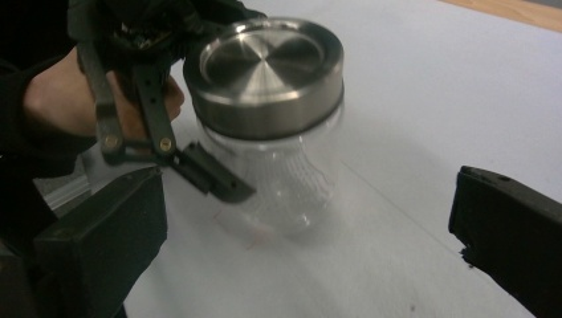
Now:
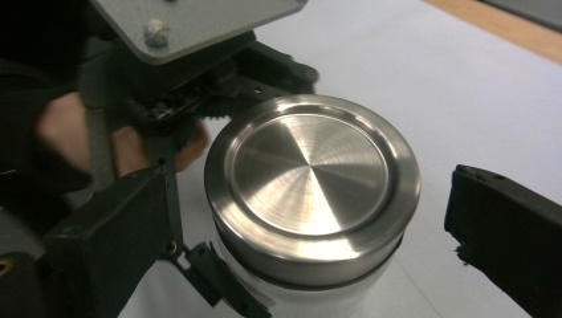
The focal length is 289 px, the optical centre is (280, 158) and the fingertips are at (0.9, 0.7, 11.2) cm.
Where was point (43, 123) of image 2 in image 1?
[28, 99]
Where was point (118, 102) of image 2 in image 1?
[104, 39]
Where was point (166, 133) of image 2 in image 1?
[149, 62]
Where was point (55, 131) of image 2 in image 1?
[41, 102]
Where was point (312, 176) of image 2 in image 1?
[266, 66]
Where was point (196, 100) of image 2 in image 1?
[169, 34]
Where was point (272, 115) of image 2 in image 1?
[232, 35]
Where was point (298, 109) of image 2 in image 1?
[251, 28]
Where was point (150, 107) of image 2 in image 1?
[132, 39]
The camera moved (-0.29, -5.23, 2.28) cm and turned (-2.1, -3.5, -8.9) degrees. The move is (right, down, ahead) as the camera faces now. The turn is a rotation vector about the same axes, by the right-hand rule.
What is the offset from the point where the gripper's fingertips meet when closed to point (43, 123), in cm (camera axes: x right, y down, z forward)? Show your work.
In image 1: (28, 99)
Lens distortion: small
With the camera's turn undone = (28, 99) rotated by (2.1, 3.5, 8.9) degrees = (67, 55)
Disparity in y = 55 − 123 = -68 px
Pixels from centre = 55 − 158 = -103 px
Depth = (focal length × move down − pixels from centre × move ahead) / disparity = (289 × (-5.23) − (-103) × 2.28) / (-68) = (-1511.47 − (-234.84)) / (-68) = -1276.63 / (-68) = 18.8 cm
Right of the camera ≈ -15.6 cm
Down from the camera ≈ -2.3 cm
From the fingertips = (right, down, depth) − fingertips = (-15.6, -2.3, 18.8) − (0.9, 0.7, 11.2) = (-16.5, -3.0, 7.6) cm
Would closing now pinch that exact spot? no
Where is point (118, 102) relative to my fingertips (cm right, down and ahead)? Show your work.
In image 1: (104, 39)
Lens distortion: small
With the camera's turn undone = (104, 39) rotated by (2.1, 3.5, 8.9) degrees = (145, 6)
Disparity in y = 6 − 102 = -96 px
Pixels from centre = 6 − 158 = -152 px
Depth = (focal length × move down − pixels from centre × move ahead) / disparity = (289 × (-5.23) − (-152) × 2.28) / (-96) = (-1511.47 − (-346.56)) / (-96) = -1164.91 / (-96) = 12.1 cm
Right of the camera = (x − centre x) × depth / focal length = (118 − 280) × 12.1 / 289 = -6.8 cm
Down from the camera = (y − centre y) × depth / focal length = (102 − 158) × 12.1 / 289 = -2.3 cm
From the fingertips = (right, down, depth) − fingertips = (-6.8, -2.3, 12.1) − (0.9, 0.7, 11.2) = (-7.7, -3.0, 0.9) cm
Would closing now pinch that exact spot? no
